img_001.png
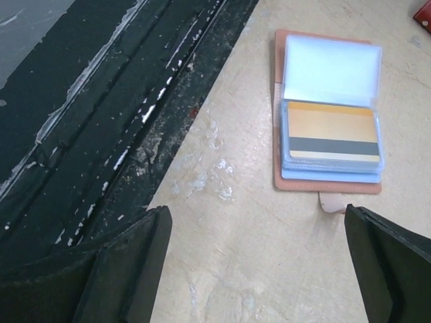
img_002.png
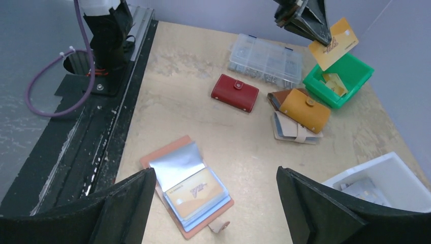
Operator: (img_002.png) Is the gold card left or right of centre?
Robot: Right.
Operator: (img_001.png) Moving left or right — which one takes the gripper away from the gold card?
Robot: Left.
